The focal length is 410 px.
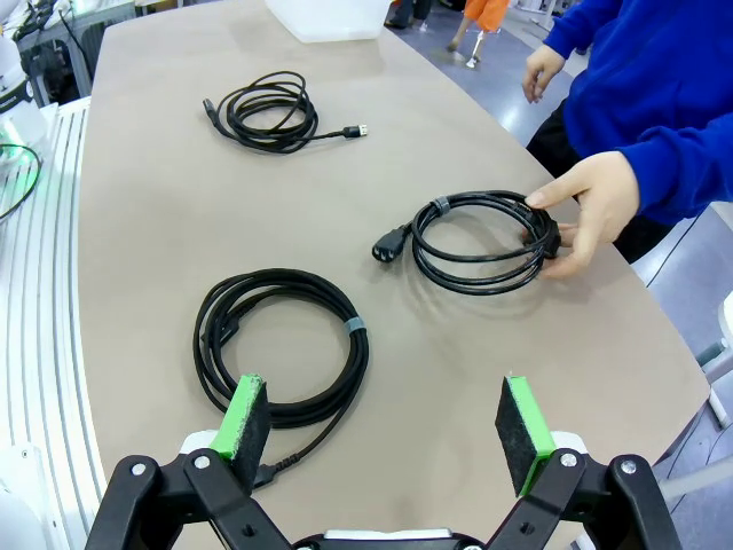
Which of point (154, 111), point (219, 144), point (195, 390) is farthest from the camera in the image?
point (154, 111)

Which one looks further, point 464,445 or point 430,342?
point 430,342

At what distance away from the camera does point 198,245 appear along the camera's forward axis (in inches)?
15.21

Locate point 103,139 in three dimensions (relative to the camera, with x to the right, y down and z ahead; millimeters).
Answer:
(-365, -201, 468)

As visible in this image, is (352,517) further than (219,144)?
No

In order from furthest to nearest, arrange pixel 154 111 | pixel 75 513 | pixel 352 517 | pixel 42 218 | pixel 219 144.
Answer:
pixel 42 218
pixel 154 111
pixel 219 144
pixel 75 513
pixel 352 517

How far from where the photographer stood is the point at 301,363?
33.2cm

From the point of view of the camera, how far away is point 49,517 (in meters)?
0.315

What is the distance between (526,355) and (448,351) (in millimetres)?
77

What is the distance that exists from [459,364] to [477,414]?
4.6 centimetres

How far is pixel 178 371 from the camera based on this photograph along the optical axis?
0.311 metres

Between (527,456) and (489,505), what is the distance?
22.6 cm

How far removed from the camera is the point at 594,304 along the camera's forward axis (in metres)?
0.410

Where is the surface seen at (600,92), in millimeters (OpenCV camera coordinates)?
(395, -324, 568)

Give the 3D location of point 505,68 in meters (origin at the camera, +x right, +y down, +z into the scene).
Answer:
(1.119, -1.744, 2.904)

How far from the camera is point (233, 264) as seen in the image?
37.9cm

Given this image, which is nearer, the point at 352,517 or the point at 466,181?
the point at 352,517

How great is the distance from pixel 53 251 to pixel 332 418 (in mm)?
543

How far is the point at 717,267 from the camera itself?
6.287 feet

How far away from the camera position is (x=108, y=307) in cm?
33.3

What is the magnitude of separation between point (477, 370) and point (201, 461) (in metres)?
0.294

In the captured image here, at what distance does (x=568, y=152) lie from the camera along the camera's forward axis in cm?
72.6

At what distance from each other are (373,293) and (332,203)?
121mm
